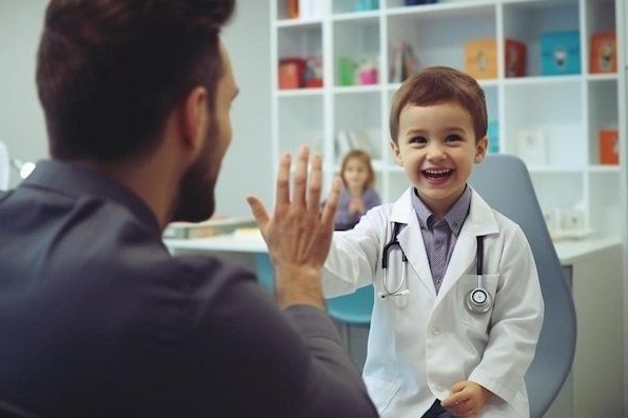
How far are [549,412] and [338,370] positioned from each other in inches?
71.7

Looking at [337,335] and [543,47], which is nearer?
[337,335]

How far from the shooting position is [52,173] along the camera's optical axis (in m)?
0.97

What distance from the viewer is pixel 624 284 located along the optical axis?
337 centimetres

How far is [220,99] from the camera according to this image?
1.05m

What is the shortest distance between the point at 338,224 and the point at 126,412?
133 inches

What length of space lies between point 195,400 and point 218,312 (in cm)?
9

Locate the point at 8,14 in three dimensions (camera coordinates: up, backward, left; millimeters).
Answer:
(1387, -6813, 2170)

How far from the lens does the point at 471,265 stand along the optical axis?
1.74 metres

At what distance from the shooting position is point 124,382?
856mm

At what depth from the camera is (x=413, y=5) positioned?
5036mm

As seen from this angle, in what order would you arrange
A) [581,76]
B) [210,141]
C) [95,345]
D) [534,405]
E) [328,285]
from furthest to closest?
[581,76] > [534,405] > [328,285] > [210,141] > [95,345]

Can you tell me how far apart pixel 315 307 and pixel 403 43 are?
4168 millimetres

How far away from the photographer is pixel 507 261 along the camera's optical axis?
174cm

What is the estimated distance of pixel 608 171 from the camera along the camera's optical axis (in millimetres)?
4327

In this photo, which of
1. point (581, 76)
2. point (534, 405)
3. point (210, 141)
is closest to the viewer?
point (210, 141)

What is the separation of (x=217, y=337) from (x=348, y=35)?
464 cm

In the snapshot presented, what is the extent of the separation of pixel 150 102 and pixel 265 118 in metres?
5.02

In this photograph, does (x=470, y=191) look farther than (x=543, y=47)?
No

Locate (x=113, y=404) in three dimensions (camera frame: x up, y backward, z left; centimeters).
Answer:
(-18, -86, 18)

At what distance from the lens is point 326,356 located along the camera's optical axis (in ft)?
3.42

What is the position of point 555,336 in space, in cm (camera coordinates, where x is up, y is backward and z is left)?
(-28, -212, -53)

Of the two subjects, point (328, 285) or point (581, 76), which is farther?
point (581, 76)
